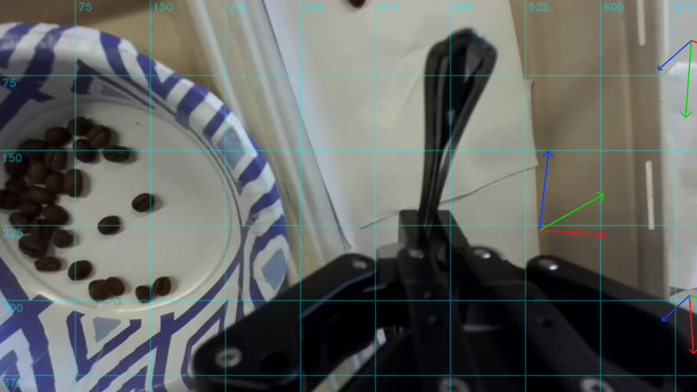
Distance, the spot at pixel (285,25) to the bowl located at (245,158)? They're about 6.3 cm apart.
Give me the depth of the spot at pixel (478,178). 21.2 cm.
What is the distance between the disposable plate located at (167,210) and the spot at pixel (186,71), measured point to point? Just about 6.4 cm.
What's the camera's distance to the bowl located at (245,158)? I'd say 16.3 cm.
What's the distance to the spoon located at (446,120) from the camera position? Roughly 13.3 cm from the viewpoint.
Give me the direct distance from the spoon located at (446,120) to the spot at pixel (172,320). It's about 15.5 cm.
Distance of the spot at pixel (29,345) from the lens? Somewhere near 17.8 cm.
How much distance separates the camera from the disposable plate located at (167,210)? Roughly 18.5 cm from the viewpoint.
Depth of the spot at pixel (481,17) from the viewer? That's 18.8 cm.
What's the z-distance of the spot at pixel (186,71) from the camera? Estimated at 17.4 cm.
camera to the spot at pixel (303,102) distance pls Maybe 18.6 cm.
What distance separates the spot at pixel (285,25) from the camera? 17.6 cm from the camera.
